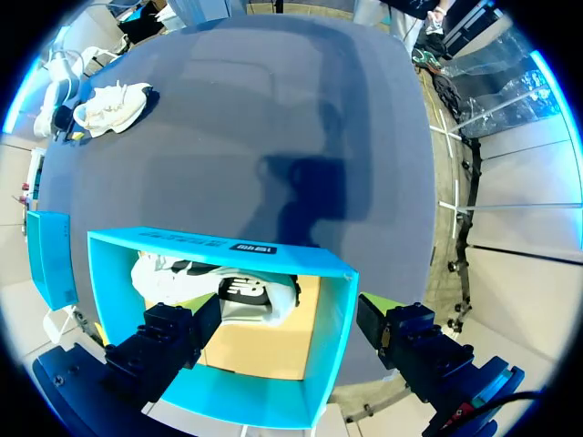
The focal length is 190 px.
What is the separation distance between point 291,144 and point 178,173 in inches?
8.39

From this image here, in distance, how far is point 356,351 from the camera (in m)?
0.314

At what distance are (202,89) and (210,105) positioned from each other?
0.185ft

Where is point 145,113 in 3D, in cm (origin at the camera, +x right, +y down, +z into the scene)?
(-34.1, -25.8, 30.1)

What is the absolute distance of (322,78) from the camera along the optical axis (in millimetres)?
309

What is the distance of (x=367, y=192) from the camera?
31.4cm

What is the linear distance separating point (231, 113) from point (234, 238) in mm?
230

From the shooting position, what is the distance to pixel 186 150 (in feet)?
1.001

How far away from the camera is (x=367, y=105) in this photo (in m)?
0.312

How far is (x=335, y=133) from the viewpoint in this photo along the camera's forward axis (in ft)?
1.021

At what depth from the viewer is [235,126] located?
1.007 feet

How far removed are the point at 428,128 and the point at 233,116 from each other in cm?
42.2

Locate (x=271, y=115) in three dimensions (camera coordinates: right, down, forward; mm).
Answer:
(-33, -194, 308)

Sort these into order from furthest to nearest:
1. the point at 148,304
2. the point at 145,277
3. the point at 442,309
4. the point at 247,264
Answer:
the point at 442,309 > the point at 148,304 > the point at 145,277 > the point at 247,264

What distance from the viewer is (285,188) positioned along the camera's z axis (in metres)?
0.310

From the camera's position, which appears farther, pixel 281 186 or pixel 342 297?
pixel 281 186

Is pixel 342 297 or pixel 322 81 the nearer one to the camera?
pixel 342 297

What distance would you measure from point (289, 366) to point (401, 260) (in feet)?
0.996

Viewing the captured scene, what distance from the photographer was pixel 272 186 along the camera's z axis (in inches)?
12.19

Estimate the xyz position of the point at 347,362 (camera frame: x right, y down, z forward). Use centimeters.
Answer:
(12.1, 29.5, 31.4)

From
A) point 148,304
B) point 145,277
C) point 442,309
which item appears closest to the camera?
point 145,277

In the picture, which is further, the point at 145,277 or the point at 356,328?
the point at 356,328

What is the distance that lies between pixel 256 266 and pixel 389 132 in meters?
0.345
